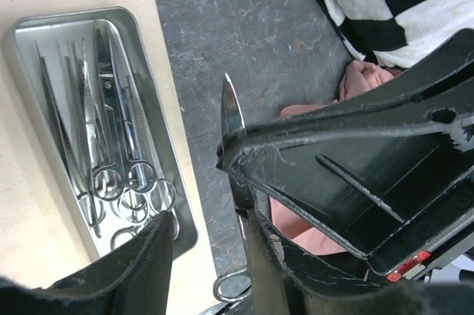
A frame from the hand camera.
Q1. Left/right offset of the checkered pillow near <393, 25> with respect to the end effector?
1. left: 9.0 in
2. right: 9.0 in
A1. 2.

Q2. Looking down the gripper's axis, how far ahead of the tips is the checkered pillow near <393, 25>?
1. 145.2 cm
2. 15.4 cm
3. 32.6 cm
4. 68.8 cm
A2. 3.

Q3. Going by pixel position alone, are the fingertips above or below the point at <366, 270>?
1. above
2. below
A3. 1.

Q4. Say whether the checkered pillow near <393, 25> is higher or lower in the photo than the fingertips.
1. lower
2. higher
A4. 2.

